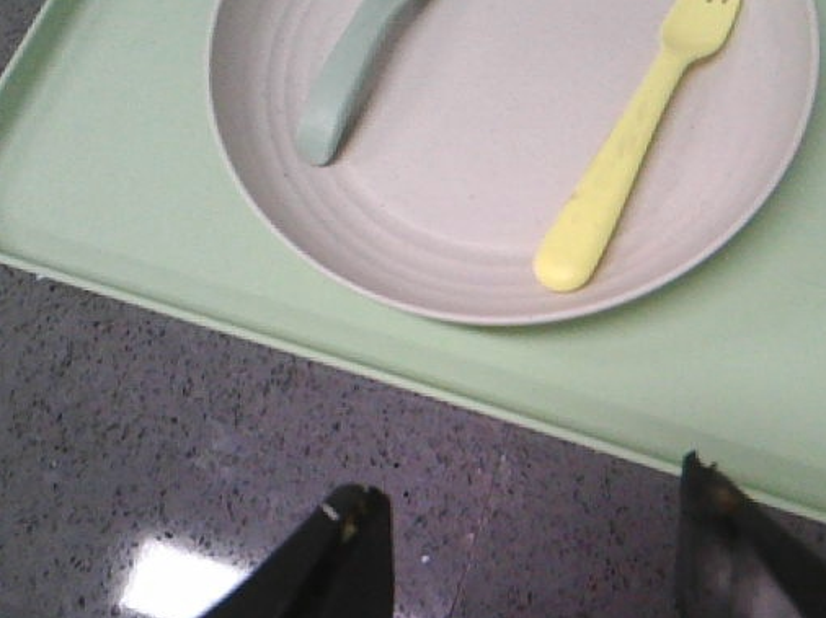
Operator: Measured only along the gripper's pointing direction, how far away from the fingertips is the light green tray near x=797, y=361?
Robot: 6.4 inches.
Operator: In 3D, how far are the fingertips from the yellow fork near x=699, y=23?
Robot: 10.5 inches.
Operator: In which direction and by how much should the end effector translate sideways to align with the light green tray near x=797, y=361?
Robot: Right 3.8 inches.
